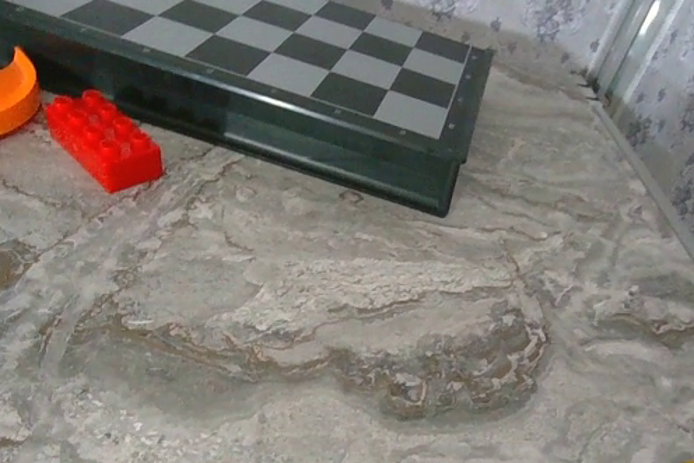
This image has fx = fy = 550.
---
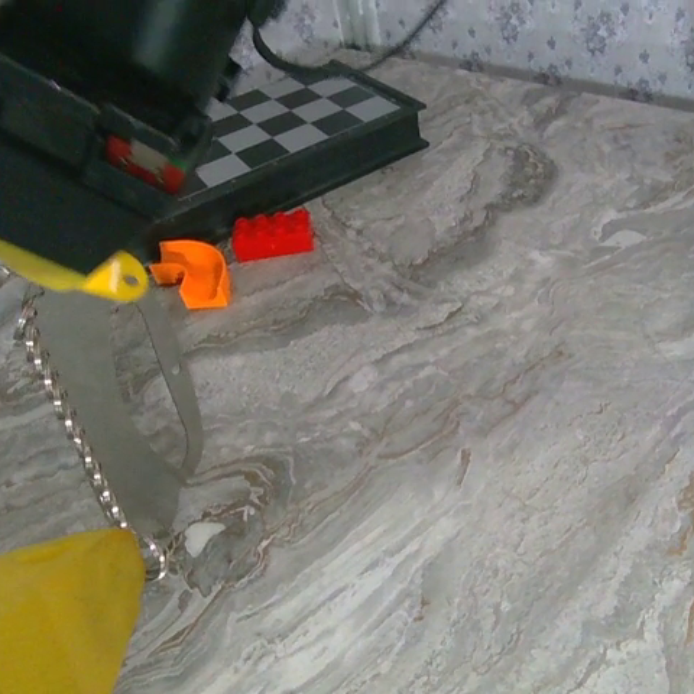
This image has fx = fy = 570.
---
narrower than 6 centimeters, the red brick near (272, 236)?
yes
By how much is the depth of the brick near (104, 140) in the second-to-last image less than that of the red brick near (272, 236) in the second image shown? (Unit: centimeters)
18.2 centimeters
